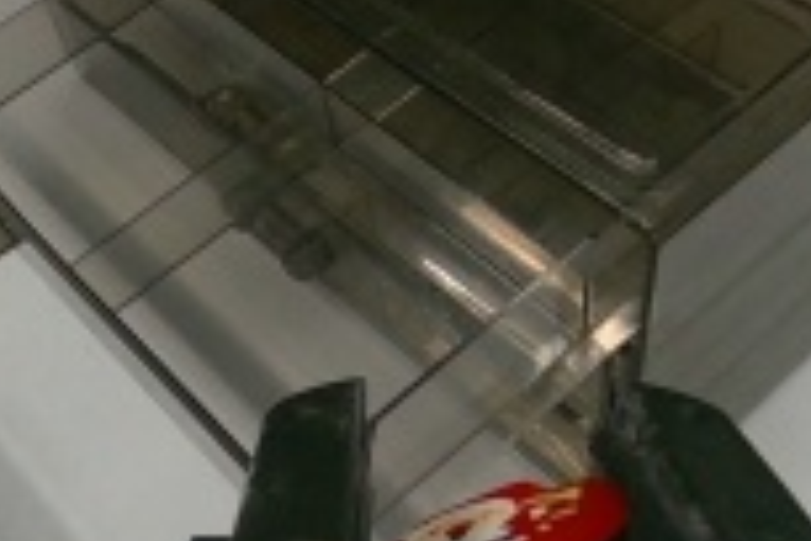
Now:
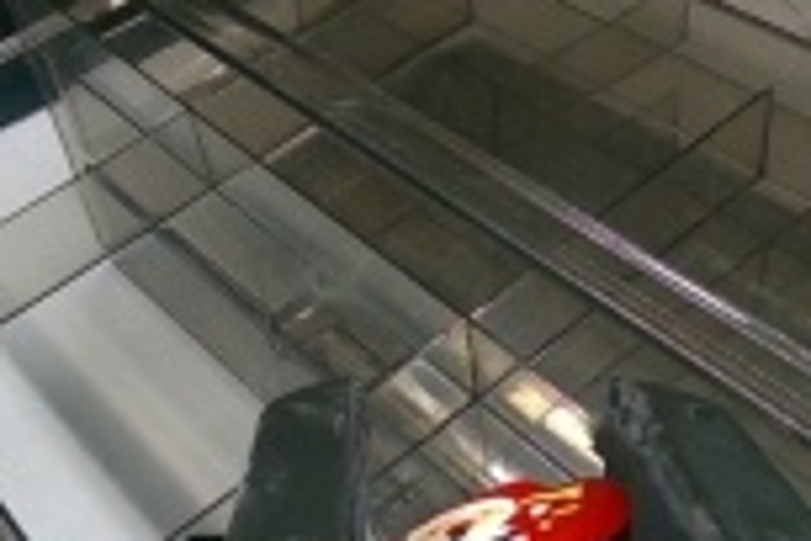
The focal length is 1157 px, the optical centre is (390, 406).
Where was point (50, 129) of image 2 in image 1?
out of view
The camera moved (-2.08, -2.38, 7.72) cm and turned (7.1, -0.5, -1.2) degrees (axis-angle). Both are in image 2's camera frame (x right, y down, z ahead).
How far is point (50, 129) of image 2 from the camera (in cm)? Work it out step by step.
Same point in image 1: out of view, so can't triangulate
Estimated depth ≈ 26.6 cm
